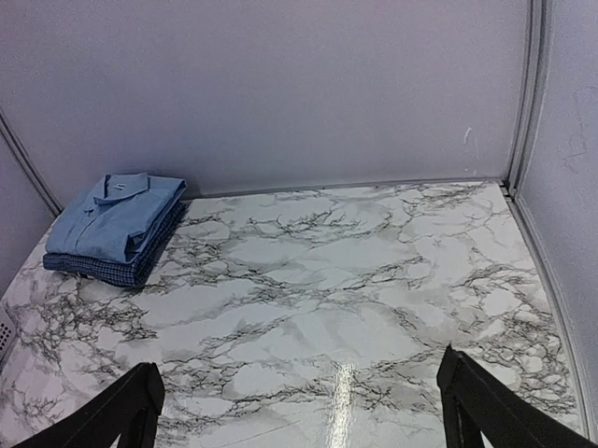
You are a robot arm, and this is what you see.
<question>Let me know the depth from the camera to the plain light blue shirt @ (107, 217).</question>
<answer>53.0 cm</answer>
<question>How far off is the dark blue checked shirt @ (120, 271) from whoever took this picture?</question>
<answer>48.1 cm</answer>
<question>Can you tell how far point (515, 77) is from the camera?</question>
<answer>40.8 cm</answer>
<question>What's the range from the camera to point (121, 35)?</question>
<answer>46.0 cm</answer>
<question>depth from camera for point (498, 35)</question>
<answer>37.1 cm</answer>
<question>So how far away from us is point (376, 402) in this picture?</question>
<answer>30.6 cm</answer>
